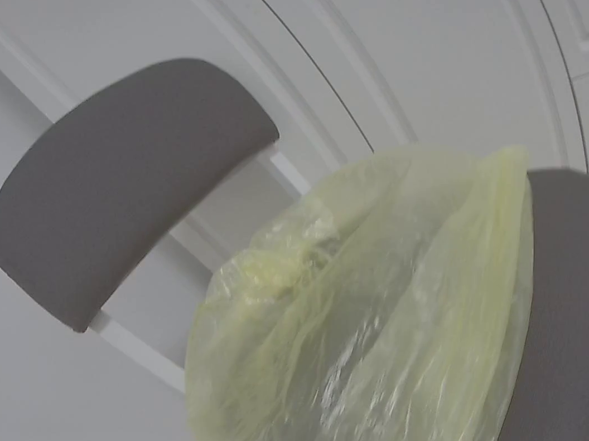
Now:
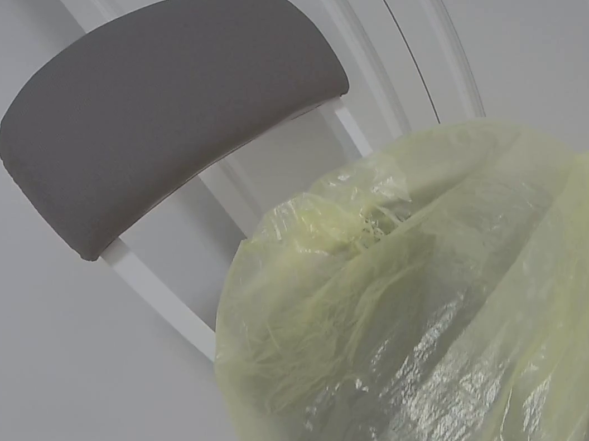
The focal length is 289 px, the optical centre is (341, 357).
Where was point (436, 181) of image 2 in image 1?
[355, 217]
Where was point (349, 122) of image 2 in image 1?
[285, 164]
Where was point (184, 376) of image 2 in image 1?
[179, 410]
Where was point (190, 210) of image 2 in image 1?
[166, 255]
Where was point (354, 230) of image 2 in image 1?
[294, 274]
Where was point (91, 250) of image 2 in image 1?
[80, 324]
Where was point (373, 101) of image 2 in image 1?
[306, 139]
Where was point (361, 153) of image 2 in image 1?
[300, 192]
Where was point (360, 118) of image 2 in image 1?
[294, 158]
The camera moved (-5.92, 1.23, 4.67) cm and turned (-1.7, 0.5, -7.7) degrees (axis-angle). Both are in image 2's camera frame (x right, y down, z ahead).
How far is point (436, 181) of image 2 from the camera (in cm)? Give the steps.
In image 1: (355, 217)
Lens distortion: too large to triangulate
Estimated depth ≈ 25.2 cm
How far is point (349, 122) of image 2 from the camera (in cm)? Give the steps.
In image 1: (285, 164)
Lens distortion: too large to triangulate
Estimated depth ≈ 33.2 cm
